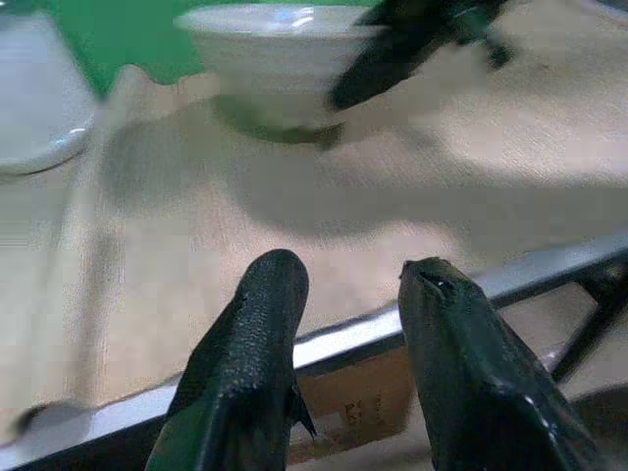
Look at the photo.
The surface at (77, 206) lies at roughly 28.2 centimeters from the camera.
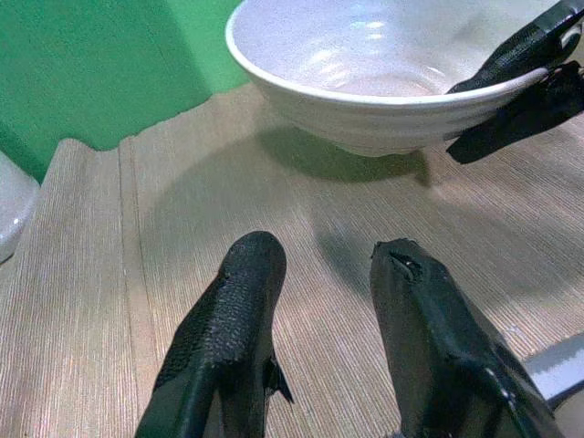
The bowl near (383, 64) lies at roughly 25.9 centimeters from the camera.
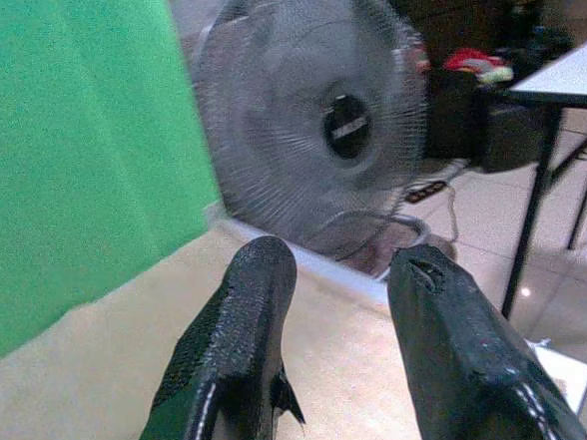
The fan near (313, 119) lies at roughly 56.8 centimeters from the camera.
